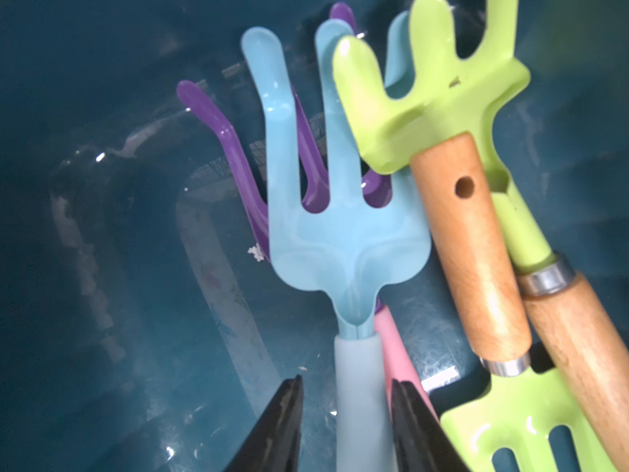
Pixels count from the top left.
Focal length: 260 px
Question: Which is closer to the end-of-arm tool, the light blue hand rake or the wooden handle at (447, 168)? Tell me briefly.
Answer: closer: the light blue hand rake

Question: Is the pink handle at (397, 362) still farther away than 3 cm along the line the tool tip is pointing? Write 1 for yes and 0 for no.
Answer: 0

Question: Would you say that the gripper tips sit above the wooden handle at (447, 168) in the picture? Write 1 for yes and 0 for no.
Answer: 0

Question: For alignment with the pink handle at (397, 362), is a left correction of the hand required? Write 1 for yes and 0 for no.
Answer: 0

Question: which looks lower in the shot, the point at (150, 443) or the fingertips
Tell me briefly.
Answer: The point at (150, 443) is lower in the shot.

